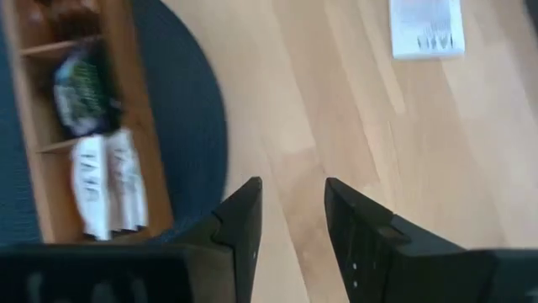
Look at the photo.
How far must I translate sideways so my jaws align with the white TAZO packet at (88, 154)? left by 13.2 cm
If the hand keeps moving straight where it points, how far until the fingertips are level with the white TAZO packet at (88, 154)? ~7.3 cm
